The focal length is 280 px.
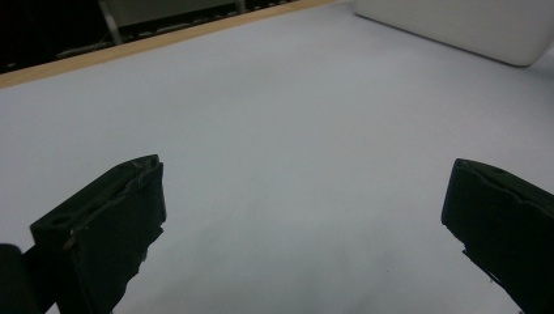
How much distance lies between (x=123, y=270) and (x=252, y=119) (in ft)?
0.689

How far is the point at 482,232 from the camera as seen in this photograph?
0.246 feet

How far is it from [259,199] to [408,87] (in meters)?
0.216

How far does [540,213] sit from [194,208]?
179 millimetres

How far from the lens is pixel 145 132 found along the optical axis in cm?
25.6

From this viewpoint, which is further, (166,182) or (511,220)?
(166,182)

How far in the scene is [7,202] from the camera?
0.202 meters

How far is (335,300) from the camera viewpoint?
15.4cm

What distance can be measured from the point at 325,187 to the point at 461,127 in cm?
15.1

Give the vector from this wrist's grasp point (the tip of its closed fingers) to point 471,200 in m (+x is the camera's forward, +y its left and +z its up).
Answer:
(-0.036, -0.044, -0.004)

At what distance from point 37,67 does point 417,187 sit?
49.2 cm

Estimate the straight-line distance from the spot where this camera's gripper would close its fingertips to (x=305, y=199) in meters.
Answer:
0.092

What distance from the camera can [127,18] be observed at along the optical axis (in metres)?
1.492

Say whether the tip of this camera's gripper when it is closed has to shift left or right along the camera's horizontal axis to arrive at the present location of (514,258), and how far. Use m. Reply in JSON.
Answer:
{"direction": "right", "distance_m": 0.047}

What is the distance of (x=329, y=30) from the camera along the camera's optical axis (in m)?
0.421

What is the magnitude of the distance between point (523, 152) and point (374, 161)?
12.9cm

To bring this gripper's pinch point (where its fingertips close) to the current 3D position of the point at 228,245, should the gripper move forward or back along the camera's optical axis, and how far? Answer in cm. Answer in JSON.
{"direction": "forward", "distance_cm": 6.4}

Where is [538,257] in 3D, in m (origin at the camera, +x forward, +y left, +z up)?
(0.063, -0.058, -0.022)

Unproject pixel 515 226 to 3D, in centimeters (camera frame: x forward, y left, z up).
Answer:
(6.6, -5.6, -1.6)

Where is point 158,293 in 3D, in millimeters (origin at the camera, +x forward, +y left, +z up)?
(157, 66, -76)

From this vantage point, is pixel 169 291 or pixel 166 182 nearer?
pixel 169 291

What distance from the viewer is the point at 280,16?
0.472m

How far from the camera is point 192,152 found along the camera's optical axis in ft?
0.778

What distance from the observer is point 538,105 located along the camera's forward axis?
282 millimetres

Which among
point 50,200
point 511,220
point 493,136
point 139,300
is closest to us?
point 511,220

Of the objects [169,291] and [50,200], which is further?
[50,200]

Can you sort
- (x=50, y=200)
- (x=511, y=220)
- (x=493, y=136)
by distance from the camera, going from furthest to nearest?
(x=493, y=136), (x=50, y=200), (x=511, y=220)
